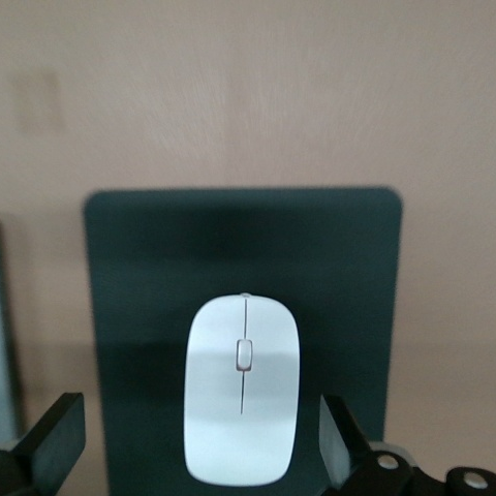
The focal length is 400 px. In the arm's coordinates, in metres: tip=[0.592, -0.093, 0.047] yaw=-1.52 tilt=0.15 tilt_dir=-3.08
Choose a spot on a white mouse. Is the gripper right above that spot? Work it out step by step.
White mouse: pixel (243, 388)
Spot straight below the gripper: (208, 349)
Offset right in the picture ≈ 0.018 m
Offset up in the picture ≈ -0.022 m
Picture right, in the arm's axes = (cos(yaw), sin(yaw)) = (cos(-1.52), sin(-1.52)) = (0.051, -0.999)
Picture up, in the arm's axes = (-sin(yaw), cos(yaw)) = (0.999, 0.051)
Move = offset right · picture right + offset up · picture up = 0.018 · (0.051, -0.999) + (-0.022) · (0.999, 0.051) = (-0.021, -0.019) m
Goal = tip + move = (0.592, -0.093) + (-0.021, -0.019) = (0.571, -0.112) m
Distance to move = √((-0.021)² + (-0.019)²) = 0.028 m
Lined up (within 0.02 m)? 0.028 ≥ 0.02, so no
